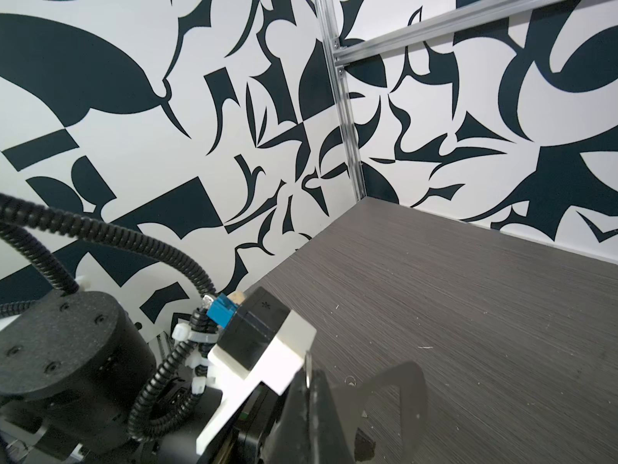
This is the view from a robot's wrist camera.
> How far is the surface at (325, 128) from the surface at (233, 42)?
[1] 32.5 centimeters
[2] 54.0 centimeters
1
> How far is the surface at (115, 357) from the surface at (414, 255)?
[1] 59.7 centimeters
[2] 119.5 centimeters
1
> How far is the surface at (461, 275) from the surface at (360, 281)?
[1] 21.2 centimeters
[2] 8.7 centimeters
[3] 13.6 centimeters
1
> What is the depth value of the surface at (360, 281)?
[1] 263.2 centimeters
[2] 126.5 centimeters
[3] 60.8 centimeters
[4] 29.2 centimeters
3
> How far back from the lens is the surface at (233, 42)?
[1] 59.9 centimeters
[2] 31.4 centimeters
1
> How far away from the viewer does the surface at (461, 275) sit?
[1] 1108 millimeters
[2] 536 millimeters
2
